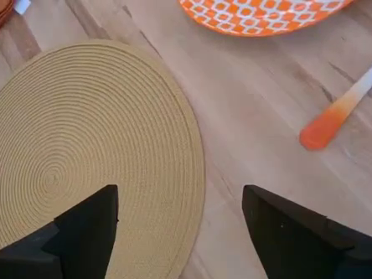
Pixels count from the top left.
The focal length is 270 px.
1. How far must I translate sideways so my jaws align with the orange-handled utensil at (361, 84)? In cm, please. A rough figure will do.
right by 16 centimeters
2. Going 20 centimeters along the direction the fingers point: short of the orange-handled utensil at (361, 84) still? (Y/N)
N
